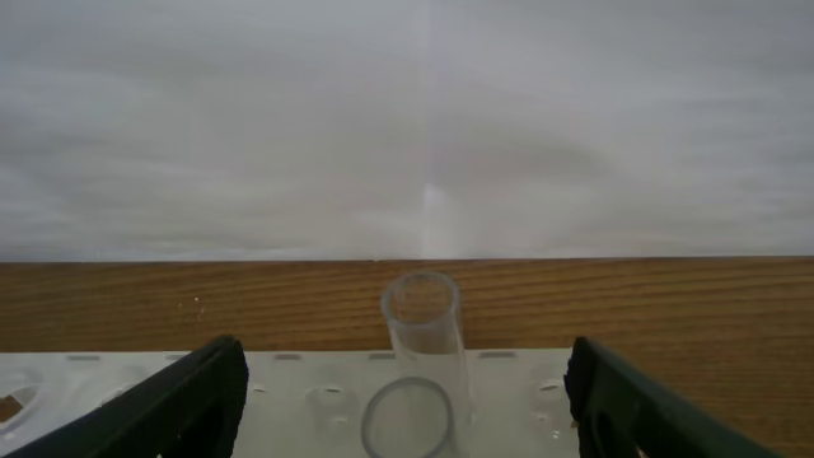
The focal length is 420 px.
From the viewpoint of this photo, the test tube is two hundred sixty-six millimetres away.
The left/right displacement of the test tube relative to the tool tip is eight millimetres right.
